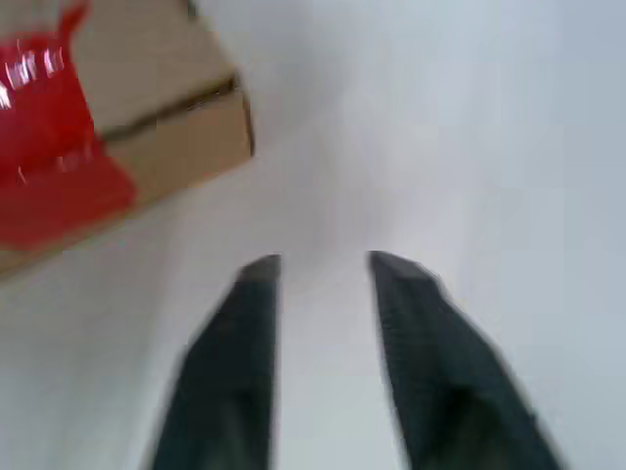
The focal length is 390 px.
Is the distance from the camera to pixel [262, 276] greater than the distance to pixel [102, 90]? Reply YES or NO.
NO
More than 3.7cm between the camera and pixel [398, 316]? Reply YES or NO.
YES
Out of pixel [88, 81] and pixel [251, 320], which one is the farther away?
pixel [88, 81]
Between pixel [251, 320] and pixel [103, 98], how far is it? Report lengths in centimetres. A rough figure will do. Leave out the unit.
9
